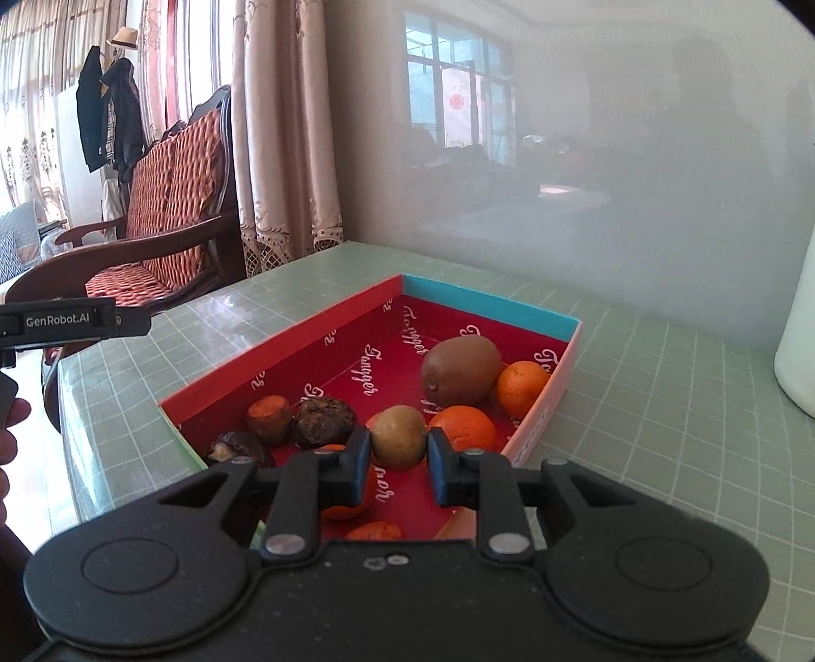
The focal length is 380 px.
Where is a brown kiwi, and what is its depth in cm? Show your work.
Location: (461, 369)
Edges: (420, 372), (502, 370)
Span in the image = √((502 - 420)² + (372 - 370)²) = 82 px
Physical span ≈ 5.4 cm
Distance from the camera = focal length · physical span / span in the image = 380 · 5.4 / 82 = 25.0 cm
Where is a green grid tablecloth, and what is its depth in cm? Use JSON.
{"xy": [637, 433], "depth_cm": 22.1}
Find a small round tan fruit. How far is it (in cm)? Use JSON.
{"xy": [398, 442], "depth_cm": 11.8}
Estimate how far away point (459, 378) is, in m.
0.23
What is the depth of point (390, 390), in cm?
27.7
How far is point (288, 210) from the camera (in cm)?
64.8
